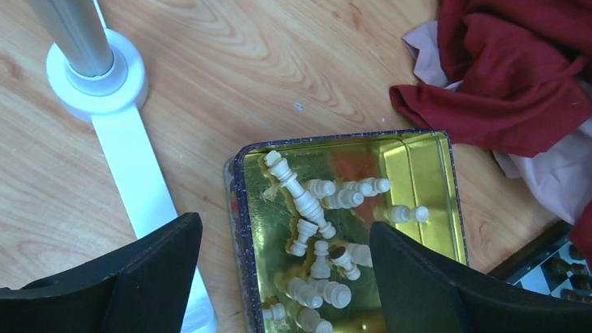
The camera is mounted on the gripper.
<question>Check whether the small cream pawn at <309, 320> sits less than 110 millimeters away from the jaw tips.</question>
<answer>no</answer>
<question>Check whether the gold tin at <406, 156> sits less than 150 millimeters away from the jaw tips.</question>
<answer>no</answer>
<question>Check whether the dark red garment at <527, 37> sits less than 600 millimeters away from the jaw tips.</question>
<answer>yes</answer>
